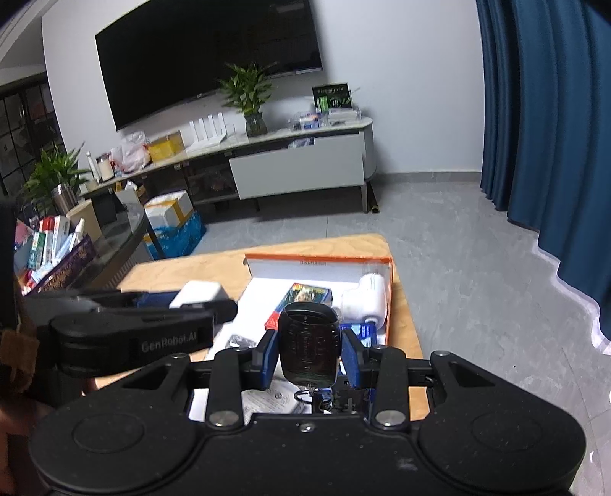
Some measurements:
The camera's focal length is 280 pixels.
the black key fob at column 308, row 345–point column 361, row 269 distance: 11.2 in.
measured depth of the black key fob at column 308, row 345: 4.9 in.
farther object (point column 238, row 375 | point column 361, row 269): Point column 361, row 269.
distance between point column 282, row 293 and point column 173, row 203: 42.7 in.
